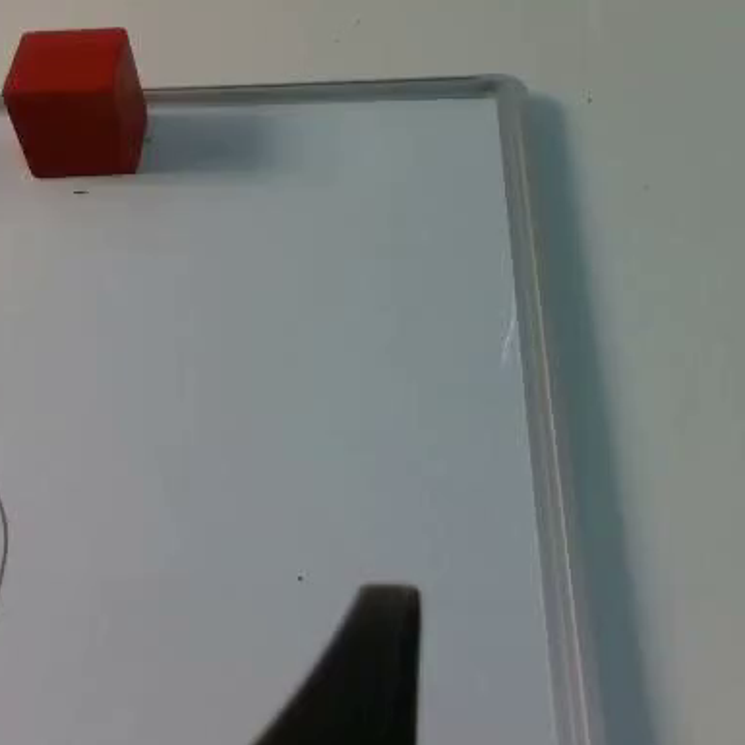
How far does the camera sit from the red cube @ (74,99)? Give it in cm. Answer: 53.2
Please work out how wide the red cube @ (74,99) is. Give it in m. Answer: 0.065
